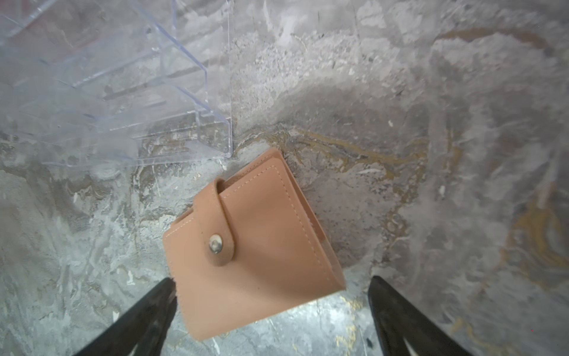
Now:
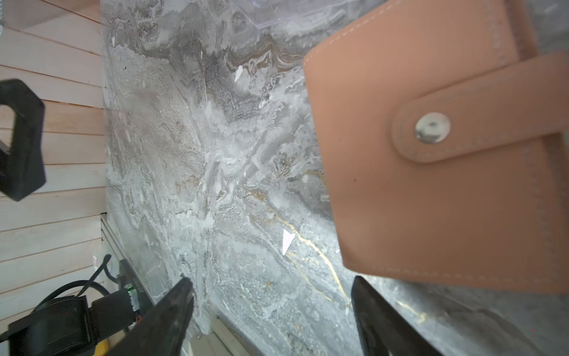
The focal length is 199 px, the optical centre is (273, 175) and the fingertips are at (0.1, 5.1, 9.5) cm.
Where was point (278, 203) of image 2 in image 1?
[107, 292]
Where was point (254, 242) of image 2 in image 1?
[98, 328]
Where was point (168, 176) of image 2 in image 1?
[30, 283]
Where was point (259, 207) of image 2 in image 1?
[97, 298]
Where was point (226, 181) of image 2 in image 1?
[76, 280]
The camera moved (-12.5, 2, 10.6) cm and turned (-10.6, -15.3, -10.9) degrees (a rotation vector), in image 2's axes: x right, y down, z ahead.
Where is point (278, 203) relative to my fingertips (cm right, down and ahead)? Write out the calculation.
Same point in image 1: (107, 292)
Lens distortion: small
Corrected for the turn = (107, 292) rotated by (10.6, 15.3, 10.9) degrees = (178, 212)
Shift in x = 178 - 278 = -100 px
Pixels from centre = 178 - 273 = -95 px
Depth = (focal length * move right - pixels from centre * move ahead) / shift = (199 * (-12.5) - (-95) * 10.6) / (-100) = (-2487.5 - (-1007)) / (-100) = -1480.5 / (-100) = 14.8 cm
Right of the camera = (x - centre x) * depth / focal length = (278 - 273) * 14.8 / 199 = 0.4 cm
Down from the camera = (y - centre y) * depth / focal length = (203 - 175) * 14.8 / 199 = 2.1 cm
Offset = (right, down, depth) - fingertips = (0.4, 2.1, 14.8) - (0.1, 5.1, 9.5) = (0.3, -3.0, 5.3) cm
Between the fingers? no
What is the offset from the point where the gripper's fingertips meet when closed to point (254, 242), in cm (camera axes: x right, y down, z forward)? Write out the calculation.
Same point in image 1: (98, 328)
Lens distortion: small
Corrected for the turn = (98, 328) rotated by (10.6, 15.3, 10.9) degrees = (171, 236)
Shift in x = 171 - 254 = -83 px
Pixels from centre = 171 - 273 = -102 px
Depth = (focal length * move right - pixels from centre * move ahead) / shift = (199 * (-12.5) - (-102) * 10.6) / (-83) = (-2487.5 - (-1081.2)) / (-83) = -1406.3 / (-83) = 16.9 cm
Right of the camera ≈ -1.6 cm
Down from the camera ≈ 5.3 cm
Offset = (right, down, depth) - fingertips = (-1.6, 5.3, 16.9) - (0.1, 5.1, 9.5) = (-1.7, 0.2, 7.4) cm
Between the fingers? no
